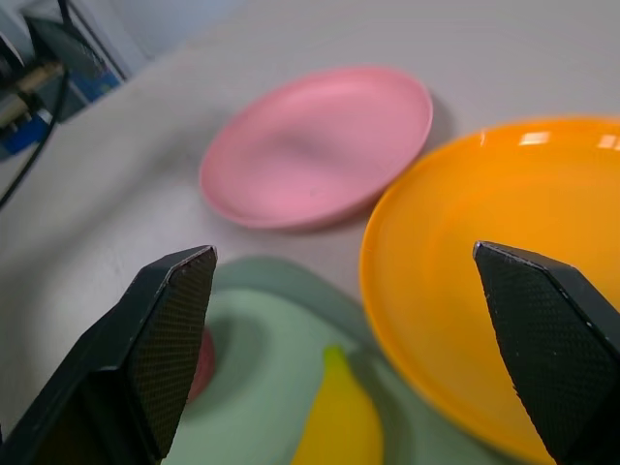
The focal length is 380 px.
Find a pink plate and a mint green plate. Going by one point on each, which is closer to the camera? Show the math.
Pink plate: at (315, 149), depth ≈ 31.1 cm
Mint green plate: at (269, 338), depth ≈ 21.2 cm
Compare the depths: 21.2 < 31.1
Answer: mint green plate
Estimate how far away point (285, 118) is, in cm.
35.5
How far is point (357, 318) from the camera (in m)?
0.201
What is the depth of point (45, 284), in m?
0.325
